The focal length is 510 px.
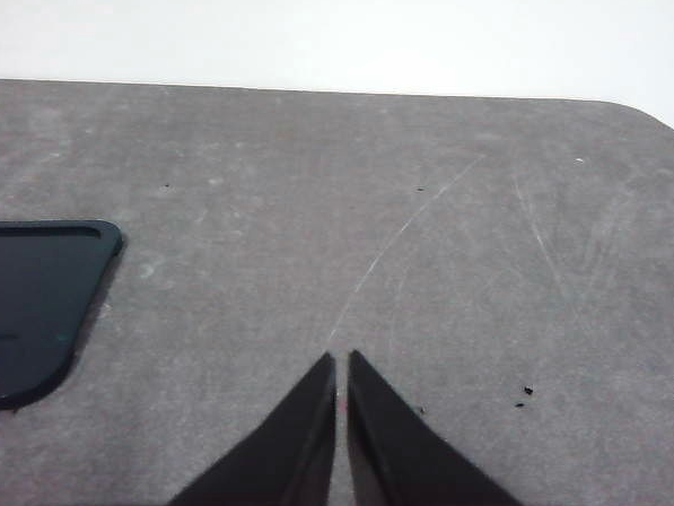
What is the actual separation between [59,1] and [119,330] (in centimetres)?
51.3

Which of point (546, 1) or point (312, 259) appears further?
point (546, 1)

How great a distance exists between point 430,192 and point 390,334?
0.655ft

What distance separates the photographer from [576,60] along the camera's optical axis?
2.315 ft

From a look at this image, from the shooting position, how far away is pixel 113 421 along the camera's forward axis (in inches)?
9.56

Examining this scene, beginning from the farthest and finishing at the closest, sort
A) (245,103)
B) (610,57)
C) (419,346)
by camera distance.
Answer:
1. (610,57)
2. (245,103)
3. (419,346)

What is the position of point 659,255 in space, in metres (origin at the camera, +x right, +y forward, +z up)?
(0.255, 0.403, -0.002)

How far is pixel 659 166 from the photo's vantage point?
0.556 metres

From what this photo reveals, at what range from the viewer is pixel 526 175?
1.686 ft

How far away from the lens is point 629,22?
0.681 m

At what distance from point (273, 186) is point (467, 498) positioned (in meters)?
0.404

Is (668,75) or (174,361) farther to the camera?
(668,75)

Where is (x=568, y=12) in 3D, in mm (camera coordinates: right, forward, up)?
(305, 669, 317)

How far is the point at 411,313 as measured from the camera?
12.74 inches

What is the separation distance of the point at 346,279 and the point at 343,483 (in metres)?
0.149

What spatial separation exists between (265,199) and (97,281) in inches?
6.26

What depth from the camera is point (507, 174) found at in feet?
1.675

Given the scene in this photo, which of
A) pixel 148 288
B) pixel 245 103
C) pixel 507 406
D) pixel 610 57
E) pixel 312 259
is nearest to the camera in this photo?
pixel 507 406

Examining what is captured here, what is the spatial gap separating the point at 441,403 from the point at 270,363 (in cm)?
9.4

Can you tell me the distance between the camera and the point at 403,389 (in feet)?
0.893

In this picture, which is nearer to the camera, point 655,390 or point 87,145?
point 655,390

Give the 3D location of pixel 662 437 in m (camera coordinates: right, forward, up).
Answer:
(0.164, 0.258, -0.093)

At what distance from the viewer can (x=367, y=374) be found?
0.355ft
